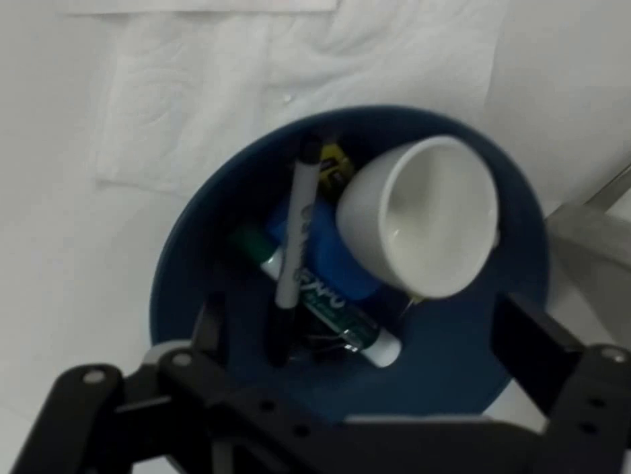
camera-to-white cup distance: 200 millimetres
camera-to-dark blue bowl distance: 247 millimetres
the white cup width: 62 millimetres
